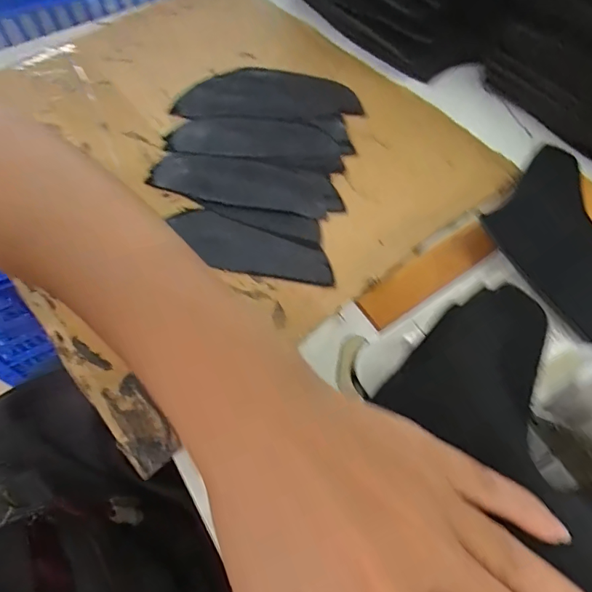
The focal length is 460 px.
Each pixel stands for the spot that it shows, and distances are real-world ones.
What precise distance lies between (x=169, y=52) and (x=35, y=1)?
168 mm

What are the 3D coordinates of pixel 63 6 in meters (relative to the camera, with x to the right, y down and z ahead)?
(-0.247, -0.307, 0.486)

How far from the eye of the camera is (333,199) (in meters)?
0.352

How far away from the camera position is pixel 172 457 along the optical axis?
26.3 cm

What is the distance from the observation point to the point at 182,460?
0.866 ft

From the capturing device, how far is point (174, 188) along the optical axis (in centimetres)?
35.2

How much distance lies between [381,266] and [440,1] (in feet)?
0.830

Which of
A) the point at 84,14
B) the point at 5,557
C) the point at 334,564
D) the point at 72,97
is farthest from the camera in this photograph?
the point at 84,14

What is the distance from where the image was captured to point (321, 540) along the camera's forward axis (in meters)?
0.138

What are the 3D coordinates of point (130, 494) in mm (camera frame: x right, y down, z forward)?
(-148, 177, 410)

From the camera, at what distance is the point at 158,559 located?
1.276 feet

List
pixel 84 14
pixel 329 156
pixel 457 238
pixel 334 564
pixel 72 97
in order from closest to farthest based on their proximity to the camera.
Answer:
pixel 334 564, pixel 457 238, pixel 329 156, pixel 72 97, pixel 84 14

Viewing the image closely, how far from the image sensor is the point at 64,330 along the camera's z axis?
29.8 centimetres

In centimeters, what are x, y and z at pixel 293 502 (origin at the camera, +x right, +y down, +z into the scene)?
(-0.1, 6.5, 14.4)

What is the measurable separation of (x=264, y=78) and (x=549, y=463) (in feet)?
1.188

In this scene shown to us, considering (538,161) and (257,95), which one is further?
(257,95)

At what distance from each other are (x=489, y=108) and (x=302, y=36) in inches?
7.44

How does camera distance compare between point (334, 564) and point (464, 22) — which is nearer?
point (334, 564)

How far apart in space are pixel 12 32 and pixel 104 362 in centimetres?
42.2

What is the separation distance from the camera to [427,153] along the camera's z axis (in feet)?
1.225

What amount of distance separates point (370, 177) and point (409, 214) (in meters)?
0.045

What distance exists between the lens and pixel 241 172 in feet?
1.166

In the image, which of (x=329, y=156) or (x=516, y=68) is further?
(x=516, y=68)
